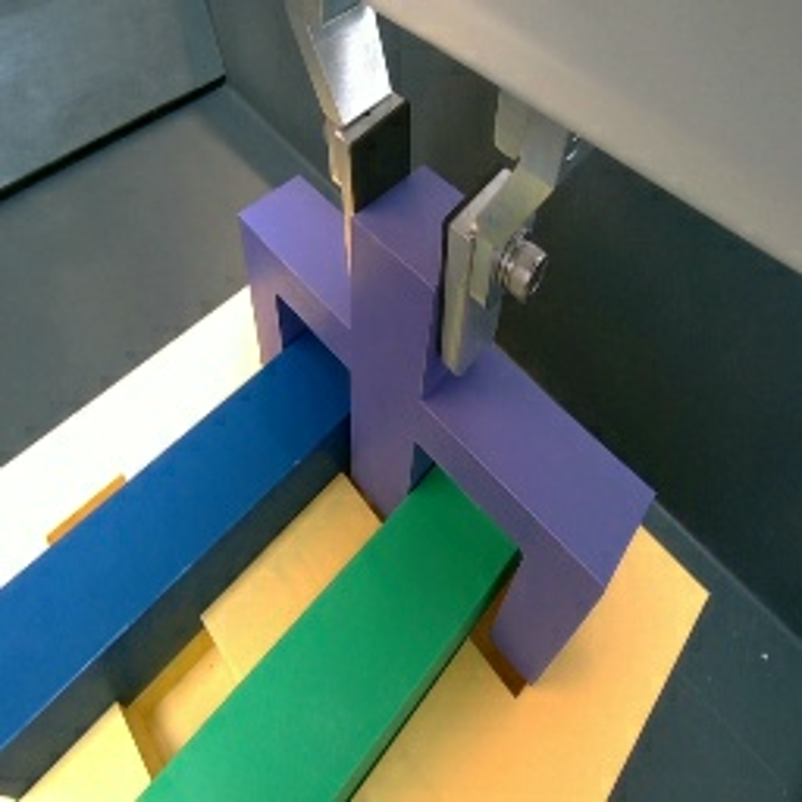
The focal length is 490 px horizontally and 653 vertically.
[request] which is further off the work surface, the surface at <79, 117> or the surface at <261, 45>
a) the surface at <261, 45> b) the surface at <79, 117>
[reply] a) the surface at <261, 45>
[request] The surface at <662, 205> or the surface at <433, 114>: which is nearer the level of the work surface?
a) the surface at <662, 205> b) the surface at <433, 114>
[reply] b) the surface at <433, 114>
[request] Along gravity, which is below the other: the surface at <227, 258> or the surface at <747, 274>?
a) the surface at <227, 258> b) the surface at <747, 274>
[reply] a) the surface at <227, 258>
